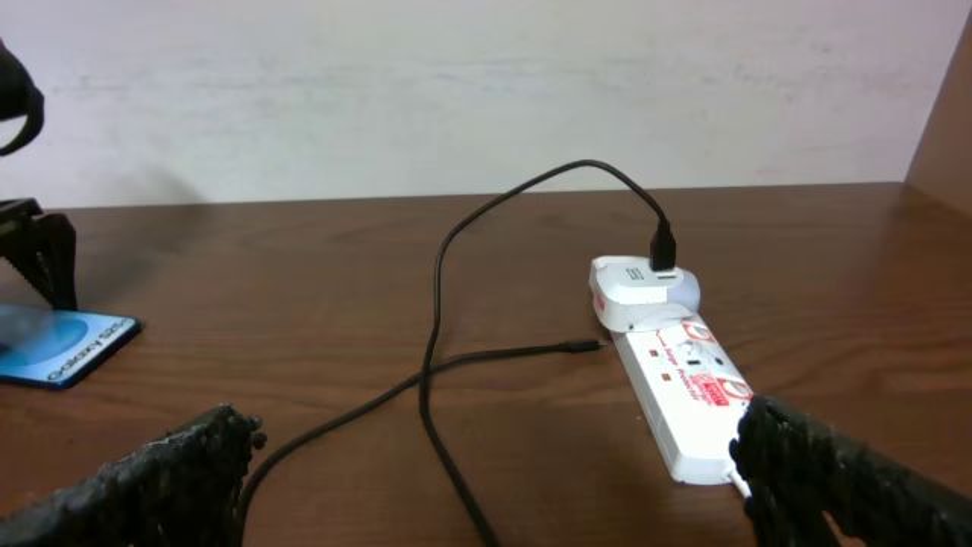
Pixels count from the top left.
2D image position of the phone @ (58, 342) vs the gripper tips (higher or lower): higher
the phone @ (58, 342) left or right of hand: left
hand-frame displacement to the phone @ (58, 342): 32.2 cm to the left; 13.2 cm down; 24.0 cm forward
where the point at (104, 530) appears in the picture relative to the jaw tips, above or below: below
